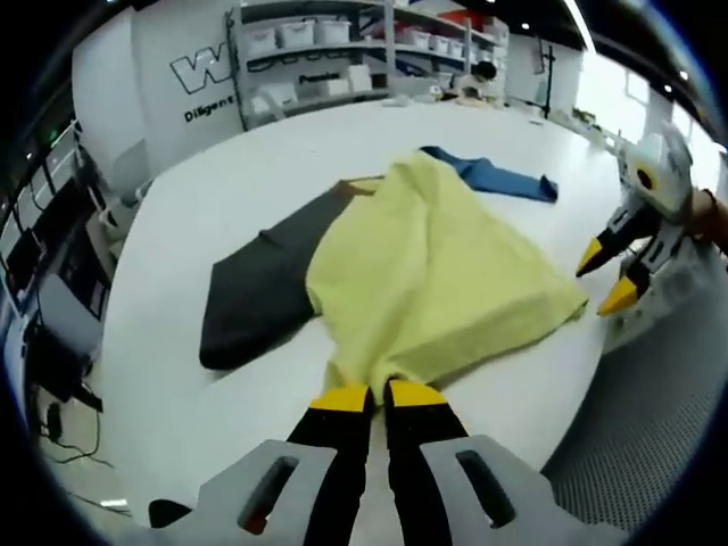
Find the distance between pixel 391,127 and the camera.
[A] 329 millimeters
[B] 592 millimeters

[B] 592 millimeters

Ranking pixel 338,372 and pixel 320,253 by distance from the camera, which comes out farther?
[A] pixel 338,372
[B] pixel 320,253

[B] pixel 320,253

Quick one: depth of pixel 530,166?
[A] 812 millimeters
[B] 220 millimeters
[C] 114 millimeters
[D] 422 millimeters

[D] 422 millimeters

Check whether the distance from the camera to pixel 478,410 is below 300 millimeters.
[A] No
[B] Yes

[B] Yes

